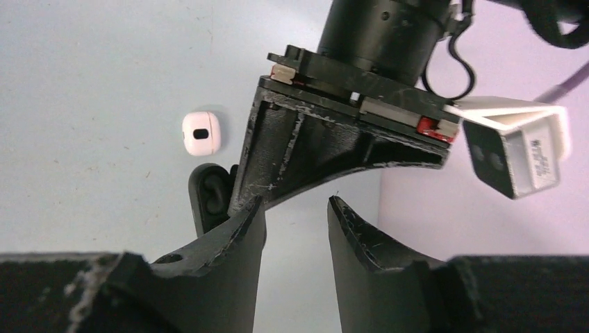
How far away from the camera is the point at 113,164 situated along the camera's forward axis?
31.9 cm

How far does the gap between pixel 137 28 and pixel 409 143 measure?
12.77 inches

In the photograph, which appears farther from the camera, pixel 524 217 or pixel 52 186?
pixel 524 217

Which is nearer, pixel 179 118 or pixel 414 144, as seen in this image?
pixel 414 144

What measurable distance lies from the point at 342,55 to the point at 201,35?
0.29m

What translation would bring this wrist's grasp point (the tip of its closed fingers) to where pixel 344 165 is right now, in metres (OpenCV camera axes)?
(0.026, -0.018, 0.011)

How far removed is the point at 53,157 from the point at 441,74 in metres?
0.59

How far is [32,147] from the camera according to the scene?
27.6 centimetres

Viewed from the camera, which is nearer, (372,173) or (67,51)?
(67,51)

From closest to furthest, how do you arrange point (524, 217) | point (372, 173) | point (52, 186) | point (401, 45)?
point (401, 45), point (52, 186), point (524, 217), point (372, 173)

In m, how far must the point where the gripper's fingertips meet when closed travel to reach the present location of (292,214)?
0.34

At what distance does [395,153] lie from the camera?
151 millimetres

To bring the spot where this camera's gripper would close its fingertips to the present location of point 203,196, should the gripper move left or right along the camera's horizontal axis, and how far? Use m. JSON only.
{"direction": "left", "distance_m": 0.057}

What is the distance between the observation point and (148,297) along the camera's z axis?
0.131 ft

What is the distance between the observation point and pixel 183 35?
35.7 cm

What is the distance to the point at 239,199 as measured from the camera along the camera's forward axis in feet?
0.57

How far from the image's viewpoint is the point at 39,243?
0.930 ft

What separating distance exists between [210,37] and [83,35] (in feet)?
0.45

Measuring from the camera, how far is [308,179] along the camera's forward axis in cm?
16.7

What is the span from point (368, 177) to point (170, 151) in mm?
393

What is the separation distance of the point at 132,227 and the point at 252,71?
25.3 cm

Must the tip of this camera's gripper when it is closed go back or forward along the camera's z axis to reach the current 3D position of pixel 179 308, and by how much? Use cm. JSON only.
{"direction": "back", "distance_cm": 9.9}

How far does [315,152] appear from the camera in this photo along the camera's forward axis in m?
0.16

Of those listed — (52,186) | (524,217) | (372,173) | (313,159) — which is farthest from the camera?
(372,173)

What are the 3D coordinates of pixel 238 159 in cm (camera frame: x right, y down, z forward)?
(-8.1, -1.2, 41.6)

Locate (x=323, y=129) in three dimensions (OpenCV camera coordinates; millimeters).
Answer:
(14, -20, 156)

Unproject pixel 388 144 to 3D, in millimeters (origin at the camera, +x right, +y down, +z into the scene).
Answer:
(47, -12, 152)
